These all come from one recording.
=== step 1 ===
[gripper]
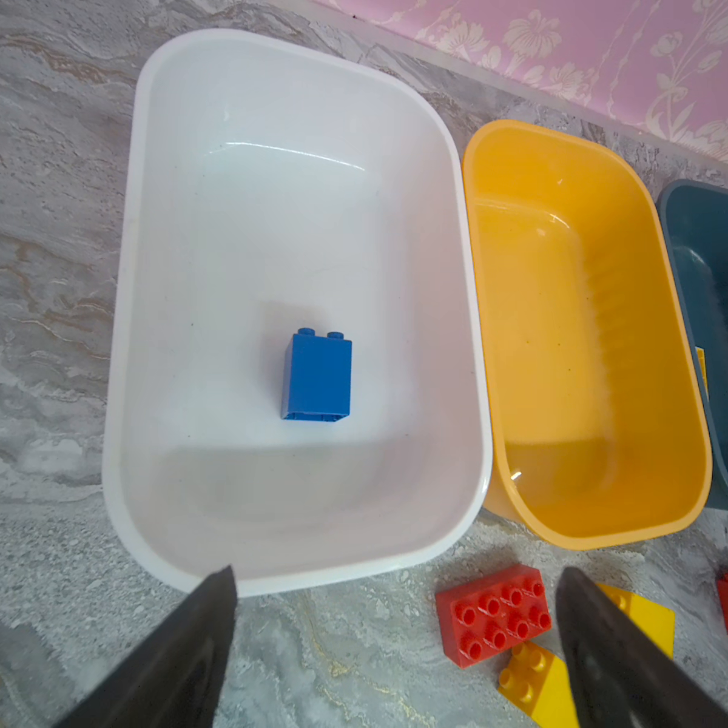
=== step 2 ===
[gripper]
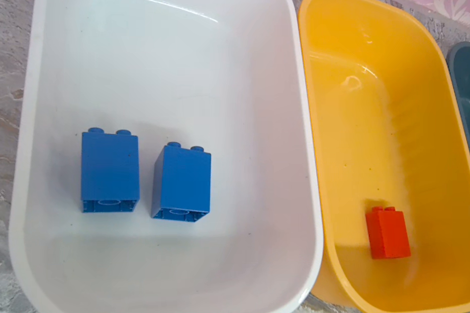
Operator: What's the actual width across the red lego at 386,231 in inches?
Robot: About 1.4 inches, judging by the image.
